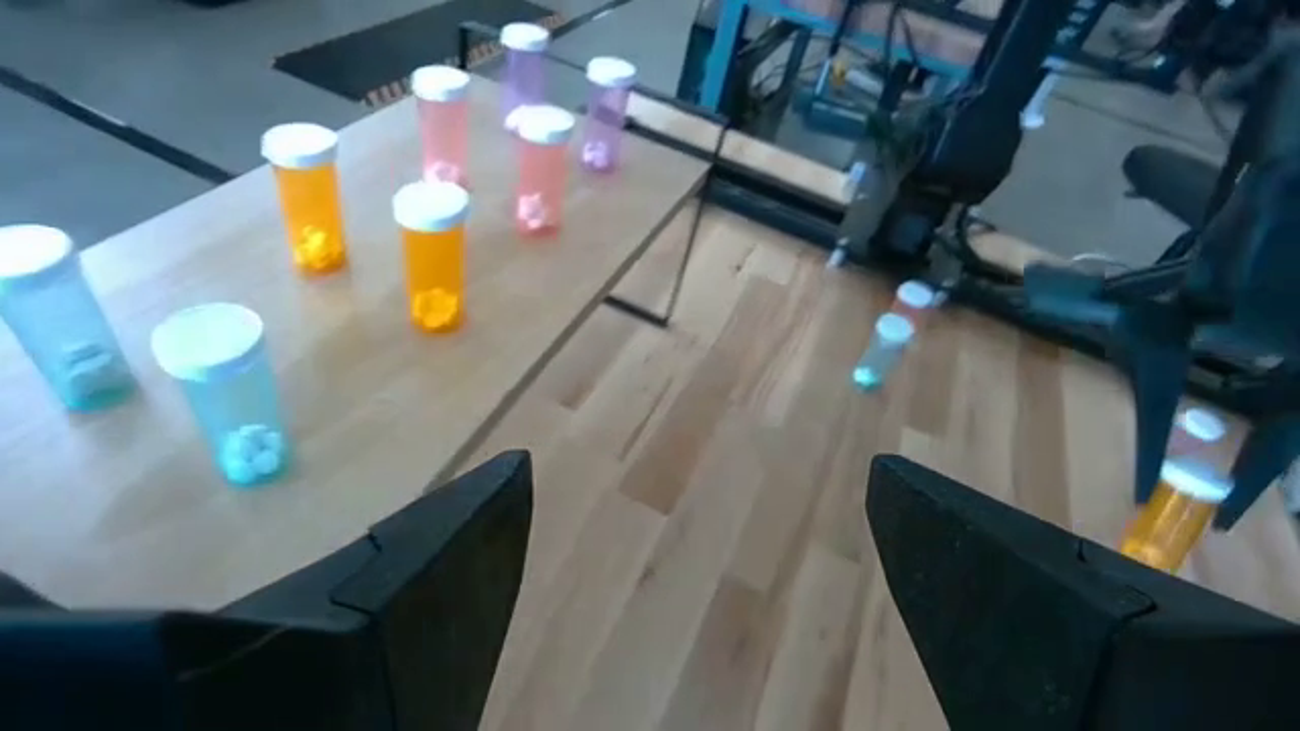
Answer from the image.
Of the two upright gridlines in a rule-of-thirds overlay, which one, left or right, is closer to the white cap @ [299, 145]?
Left
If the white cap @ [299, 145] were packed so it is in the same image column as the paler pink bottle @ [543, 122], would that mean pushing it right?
Yes
